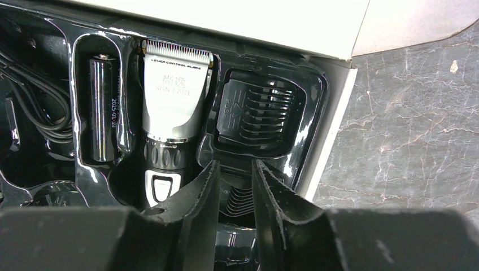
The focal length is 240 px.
> camera frame is x right, y up, z backward. where is the black cylinder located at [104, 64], in m?
[-0.075, 0.040, -0.135]
> camera frame is x right, y up, z backward. where is the clipper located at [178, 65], in m?
[-0.036, 0.044, -0.149]
